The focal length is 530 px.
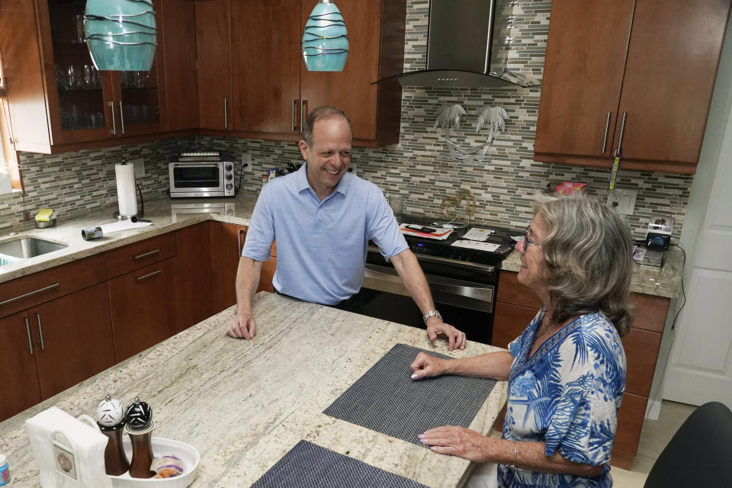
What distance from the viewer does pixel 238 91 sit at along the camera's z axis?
11.3ft

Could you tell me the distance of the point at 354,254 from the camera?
2217mm

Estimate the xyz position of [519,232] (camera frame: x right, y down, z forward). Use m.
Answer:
(0.90, -0.06, 3.10)

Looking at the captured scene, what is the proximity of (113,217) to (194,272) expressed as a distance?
58 centimetres

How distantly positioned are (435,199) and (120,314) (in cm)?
197

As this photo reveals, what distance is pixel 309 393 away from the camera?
136 centimetres

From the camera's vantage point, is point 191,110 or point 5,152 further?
point 191,110

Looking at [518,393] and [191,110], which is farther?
[191,110]

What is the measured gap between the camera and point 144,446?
1.00 meters

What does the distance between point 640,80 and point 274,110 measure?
81.8 inches

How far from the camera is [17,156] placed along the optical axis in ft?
9.27

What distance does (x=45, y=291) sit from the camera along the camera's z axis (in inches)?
96.2

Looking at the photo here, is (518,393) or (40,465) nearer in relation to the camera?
(40,465)

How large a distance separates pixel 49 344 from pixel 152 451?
1.82 metres

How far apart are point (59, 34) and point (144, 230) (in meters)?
1.06

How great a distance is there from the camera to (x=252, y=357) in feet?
5.04

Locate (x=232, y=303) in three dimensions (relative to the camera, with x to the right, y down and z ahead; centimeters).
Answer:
(-90, 40, 354)

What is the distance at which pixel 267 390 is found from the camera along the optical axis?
1.37m

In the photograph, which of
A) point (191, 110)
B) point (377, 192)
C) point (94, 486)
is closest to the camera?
point (94, 486)

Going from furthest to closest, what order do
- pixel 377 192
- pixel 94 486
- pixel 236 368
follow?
1. pixel 377 192
2. pixel 236 368
3. pixel 94 486

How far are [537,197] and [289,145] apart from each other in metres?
2.67

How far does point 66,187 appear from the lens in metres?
3.13

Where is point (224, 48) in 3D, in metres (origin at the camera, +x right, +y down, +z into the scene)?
(-0.91, -1.26, 3.41)
